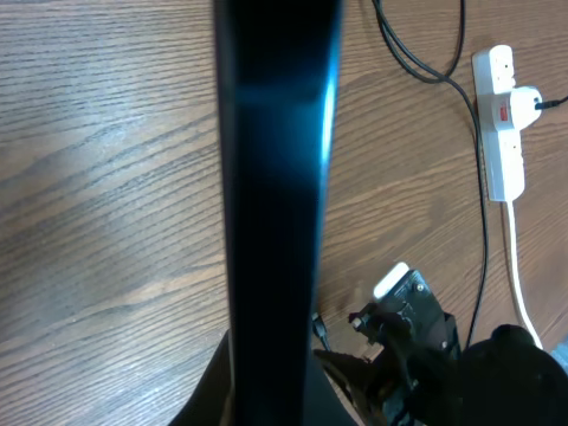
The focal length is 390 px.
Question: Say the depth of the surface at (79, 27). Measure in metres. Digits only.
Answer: 0.251

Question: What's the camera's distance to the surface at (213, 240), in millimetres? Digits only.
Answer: 317

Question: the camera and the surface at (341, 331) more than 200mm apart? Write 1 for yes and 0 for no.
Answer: 1

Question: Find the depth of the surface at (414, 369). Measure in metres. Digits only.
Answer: 0.279

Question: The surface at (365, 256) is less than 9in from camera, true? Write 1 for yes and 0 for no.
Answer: 0

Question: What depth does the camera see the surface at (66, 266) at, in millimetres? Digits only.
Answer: 257

